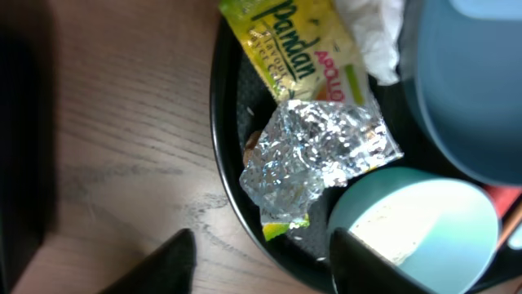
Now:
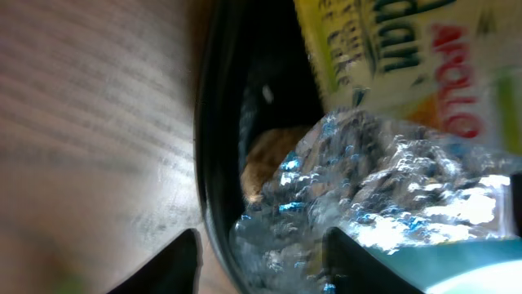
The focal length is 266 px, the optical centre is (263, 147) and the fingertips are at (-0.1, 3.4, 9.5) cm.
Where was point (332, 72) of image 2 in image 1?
[274, 85]
